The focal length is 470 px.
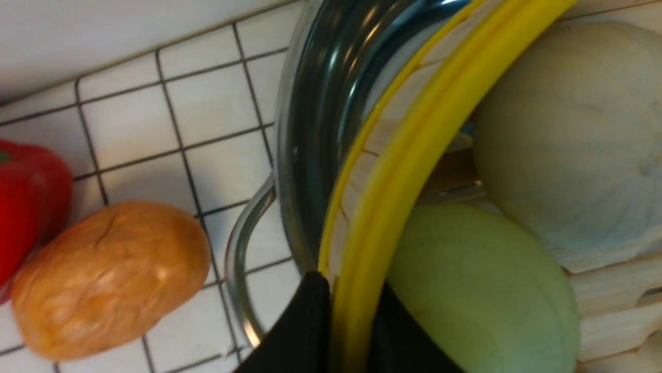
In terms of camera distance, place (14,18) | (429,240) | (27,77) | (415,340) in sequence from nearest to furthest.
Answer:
(415,340) < (429,240) < (14,18) < (27,77)

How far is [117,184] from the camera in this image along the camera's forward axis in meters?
0.251

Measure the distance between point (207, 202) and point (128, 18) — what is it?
0.320ft

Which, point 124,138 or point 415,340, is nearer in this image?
point 415,340

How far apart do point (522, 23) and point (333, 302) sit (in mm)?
57

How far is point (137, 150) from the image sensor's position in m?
0.252

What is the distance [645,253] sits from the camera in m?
0.137

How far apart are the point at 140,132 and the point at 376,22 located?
0.457 ft

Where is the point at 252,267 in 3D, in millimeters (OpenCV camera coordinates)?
(-44, 41, 255)

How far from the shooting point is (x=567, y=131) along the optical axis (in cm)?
10.3

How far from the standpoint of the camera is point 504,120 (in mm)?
107

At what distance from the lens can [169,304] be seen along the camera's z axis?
0.208 meters

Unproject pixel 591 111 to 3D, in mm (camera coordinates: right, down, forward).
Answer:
(56, -17, 102)

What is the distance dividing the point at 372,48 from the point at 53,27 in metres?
0.136

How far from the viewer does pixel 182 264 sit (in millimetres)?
208

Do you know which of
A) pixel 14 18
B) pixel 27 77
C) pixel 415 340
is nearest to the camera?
pixel 415 340

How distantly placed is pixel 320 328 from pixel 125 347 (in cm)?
19.7

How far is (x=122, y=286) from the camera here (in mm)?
197

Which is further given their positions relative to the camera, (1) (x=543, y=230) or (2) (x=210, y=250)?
(2) (x=210, y=250)

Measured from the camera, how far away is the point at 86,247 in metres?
0.202

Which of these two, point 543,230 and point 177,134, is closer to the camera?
point 543,230

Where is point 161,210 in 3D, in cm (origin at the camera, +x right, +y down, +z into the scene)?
(-8.1, 0.9, 22.1)
